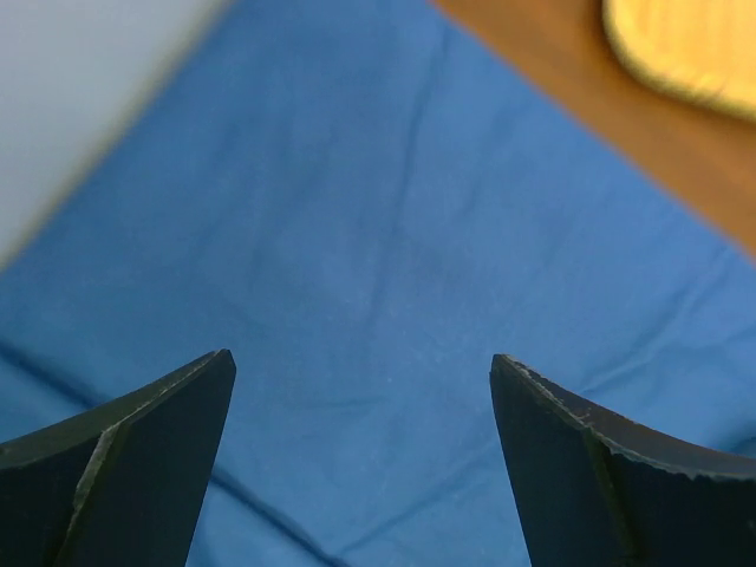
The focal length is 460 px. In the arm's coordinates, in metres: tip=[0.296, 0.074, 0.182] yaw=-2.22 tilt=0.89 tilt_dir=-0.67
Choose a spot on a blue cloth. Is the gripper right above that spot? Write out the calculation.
Blue cloth: pixel (347, 203)
Where the gripper would land: (363, 336)
Error right in the image: about -0.012 m
Error up in the image: about 0.090 m
Image right, in the arm's axes = (cos(yaw), sin(yaw)) = (cos(-2.22), sin(-2.22)) = (-0.605, -0.797)
Image up, in the arm's axes = (-sin(yaw), cos(yaw)) = (0.797, -0.605)
Move = error right * image right + error up * image up = -0.012 * (-0.605, -0.797) + 0.090 * (0.797, -0.605) = (0.079, -0.045) m
Goal = tip + move = (0.296, 0.074) + (0.079, -0.045) = (0.375, 0.029) m
Length of the move = sqrt(0.079^2 + (-0.045)^2) = 0.091 m
Lined up (within 0.02 m)? 0.091 >= 0.02, so no
